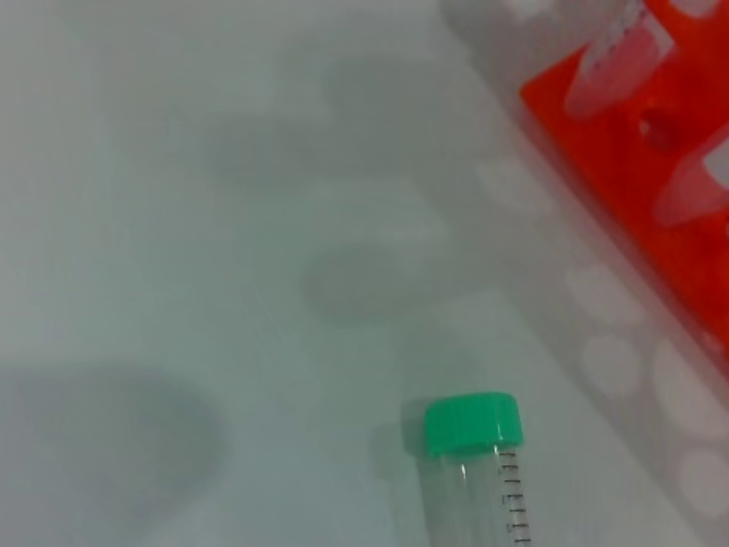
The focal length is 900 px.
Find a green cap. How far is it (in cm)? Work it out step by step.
Position in the image: (473, 423)
Endpoints: (426, 429), (519, 419)
Size in pixels = sqrt((519 - 426)^2 + (429 - 419)^2) = 94 px
Real size: about 1.9 cm
Depth = focal length * real size / size in pixels = 900 * 1.9 / 94 = 18.2 cm
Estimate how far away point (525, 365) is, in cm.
20.9
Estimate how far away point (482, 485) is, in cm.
19.6
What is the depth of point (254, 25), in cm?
21.5
